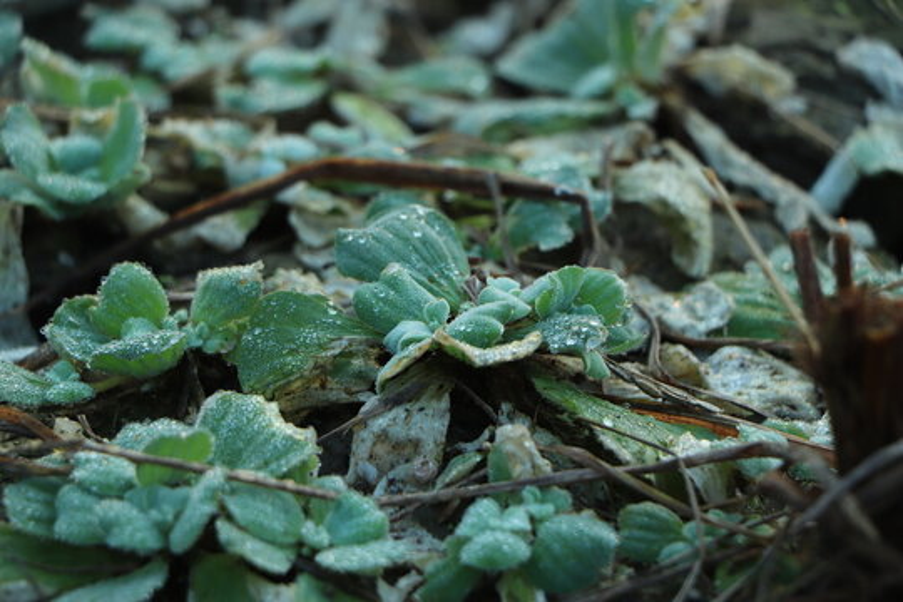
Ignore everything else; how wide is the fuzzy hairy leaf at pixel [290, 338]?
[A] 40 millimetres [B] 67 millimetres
A
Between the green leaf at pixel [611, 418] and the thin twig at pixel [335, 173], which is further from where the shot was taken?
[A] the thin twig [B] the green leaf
A
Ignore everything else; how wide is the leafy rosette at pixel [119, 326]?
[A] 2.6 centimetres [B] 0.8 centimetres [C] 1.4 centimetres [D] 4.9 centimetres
D
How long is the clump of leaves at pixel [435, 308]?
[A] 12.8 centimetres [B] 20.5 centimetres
A
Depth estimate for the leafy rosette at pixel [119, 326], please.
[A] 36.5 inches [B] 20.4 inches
B
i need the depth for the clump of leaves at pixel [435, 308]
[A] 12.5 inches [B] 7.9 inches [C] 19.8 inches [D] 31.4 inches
C
